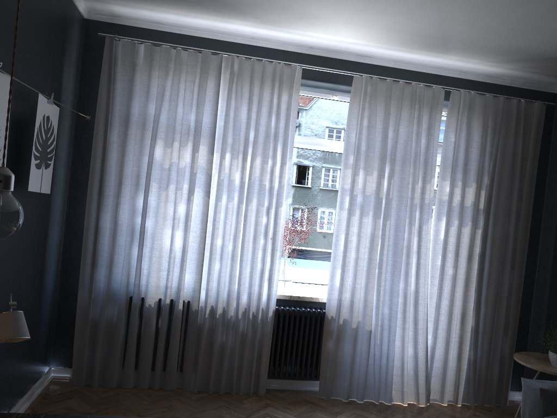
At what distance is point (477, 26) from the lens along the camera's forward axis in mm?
3403

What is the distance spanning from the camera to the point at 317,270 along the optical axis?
14.8ft

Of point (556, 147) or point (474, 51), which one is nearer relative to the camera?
point (474, 51)

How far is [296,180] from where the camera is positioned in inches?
175

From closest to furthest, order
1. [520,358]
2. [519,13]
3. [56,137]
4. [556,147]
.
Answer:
1. [519,13]
2. [56,137]
3. [520,358]
4. [556,147]

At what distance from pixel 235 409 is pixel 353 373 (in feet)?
3.59

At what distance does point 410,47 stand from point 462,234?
1660 millimetres

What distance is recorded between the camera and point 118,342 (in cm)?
386

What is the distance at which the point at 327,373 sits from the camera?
4.15 m

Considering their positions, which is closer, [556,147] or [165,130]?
[165,130]

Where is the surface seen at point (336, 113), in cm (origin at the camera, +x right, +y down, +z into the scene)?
(54, -96, 448)

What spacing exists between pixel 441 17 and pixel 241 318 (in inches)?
107

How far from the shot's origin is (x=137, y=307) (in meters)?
3.88

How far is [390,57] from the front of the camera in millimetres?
4231

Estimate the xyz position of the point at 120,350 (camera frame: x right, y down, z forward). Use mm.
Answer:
(-1271, 1078, 3880)

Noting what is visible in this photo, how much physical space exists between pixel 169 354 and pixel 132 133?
5.93 ft

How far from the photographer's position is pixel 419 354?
164 inches

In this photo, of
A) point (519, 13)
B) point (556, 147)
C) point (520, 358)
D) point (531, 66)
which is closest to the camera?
point (519, 13)

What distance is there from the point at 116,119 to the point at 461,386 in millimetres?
3735

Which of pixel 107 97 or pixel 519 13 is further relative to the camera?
pixel 107 97

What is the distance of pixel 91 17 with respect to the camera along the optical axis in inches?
154

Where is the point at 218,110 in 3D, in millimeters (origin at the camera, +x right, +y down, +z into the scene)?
(-491, -870, 3941)

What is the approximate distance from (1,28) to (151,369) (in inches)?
106
